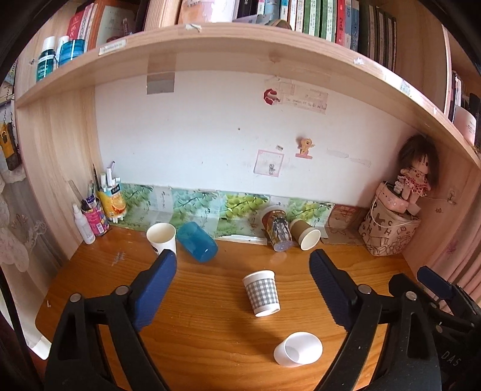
Question: Measure the width of the blue cup @ (203, 247) from the image. Report lengths in centimetres. Reply in plain English.
Answer: The blue cup @ (203, 247): about 6.8 cm.

Question: how far is the white paper cup @ (259, 284) from the blue cup @ (203, 247) in real life
Report lengths in centimetres. Reply in plain English.
Answer: Best guess: 16.6 cm.

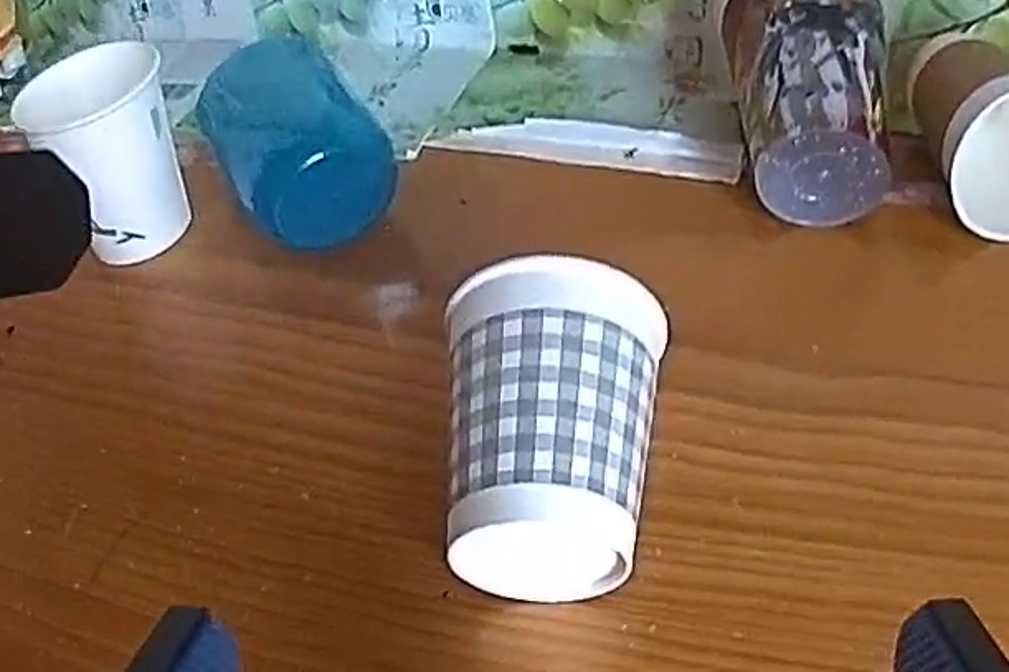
Question: how far is the blue cup @ (304, 157) from the white cup @ (103, 113) in real life
Report lengths in centimetres. Reply in plain English.
Answer: Best guess: 9.1 cm.

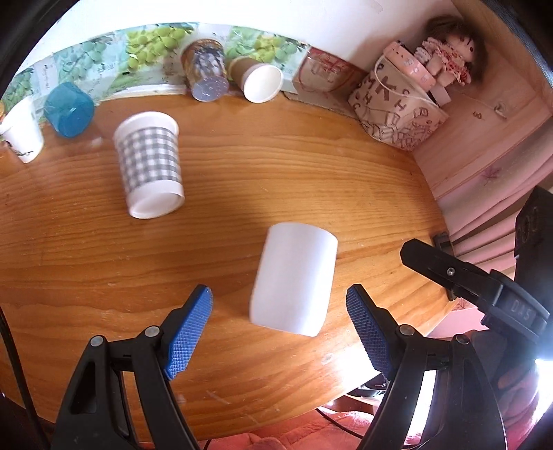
Question: how far is the white paper cup @ (290, 296) from the bag @ (392, 108) in real life
Report lengths in centimetres. Reply in plain English.
Answer: Best guess: 42.0 cm.

